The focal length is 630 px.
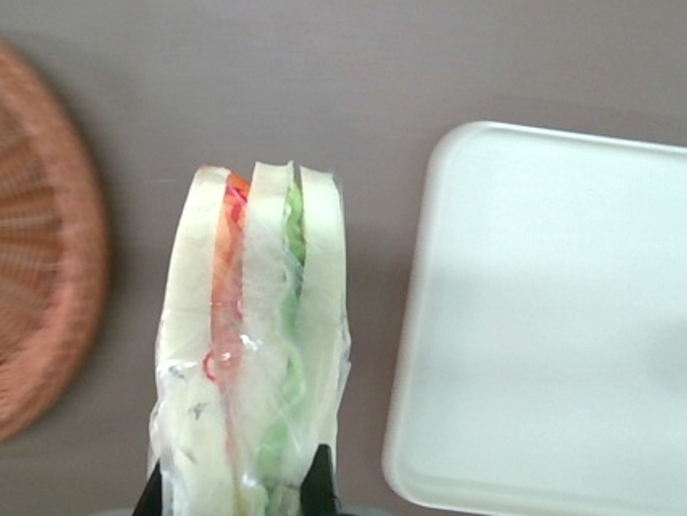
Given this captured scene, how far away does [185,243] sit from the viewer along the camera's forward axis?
17.5cm

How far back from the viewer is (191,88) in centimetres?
39.8

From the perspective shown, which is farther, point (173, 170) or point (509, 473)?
point (509, 473)

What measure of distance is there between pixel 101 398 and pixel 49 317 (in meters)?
0.075

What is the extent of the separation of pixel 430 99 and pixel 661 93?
0.146 meters

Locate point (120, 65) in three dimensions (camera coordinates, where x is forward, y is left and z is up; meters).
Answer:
(0.393, 0.145, 0.125)

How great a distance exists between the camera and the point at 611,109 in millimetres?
414

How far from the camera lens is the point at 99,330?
0.422m

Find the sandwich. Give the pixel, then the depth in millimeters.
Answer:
(249,400), 144 millimeters

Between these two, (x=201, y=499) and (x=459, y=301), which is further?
(x=459, y=301)

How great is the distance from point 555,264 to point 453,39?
0.160 m

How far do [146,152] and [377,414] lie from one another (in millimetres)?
239

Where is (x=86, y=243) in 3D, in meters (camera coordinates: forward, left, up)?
(0.353, 0.150, 0.008)

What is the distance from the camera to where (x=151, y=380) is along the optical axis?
431 mm

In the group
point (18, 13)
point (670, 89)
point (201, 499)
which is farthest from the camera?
point (670, 89)

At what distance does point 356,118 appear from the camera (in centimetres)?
40.7

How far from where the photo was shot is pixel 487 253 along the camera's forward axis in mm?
422

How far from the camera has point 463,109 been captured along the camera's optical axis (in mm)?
409
